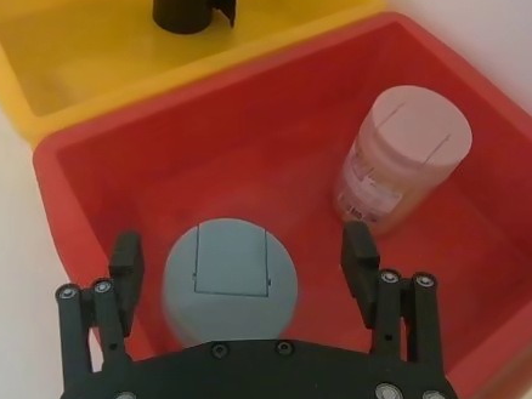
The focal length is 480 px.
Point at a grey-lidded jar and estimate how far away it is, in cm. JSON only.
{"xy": [231, 274], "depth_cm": 17.5}
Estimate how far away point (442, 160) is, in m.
0.221
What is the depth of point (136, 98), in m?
0.237
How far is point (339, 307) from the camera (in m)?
0.257
